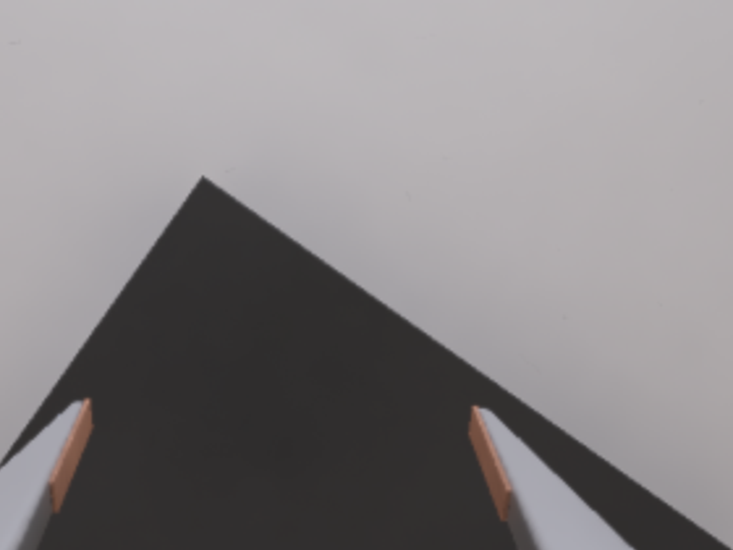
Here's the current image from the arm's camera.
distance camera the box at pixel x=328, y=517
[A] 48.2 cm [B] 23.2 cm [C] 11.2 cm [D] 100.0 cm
B
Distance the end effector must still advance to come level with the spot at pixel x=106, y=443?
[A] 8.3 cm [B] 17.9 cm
A
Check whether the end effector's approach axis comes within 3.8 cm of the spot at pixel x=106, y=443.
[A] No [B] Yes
A
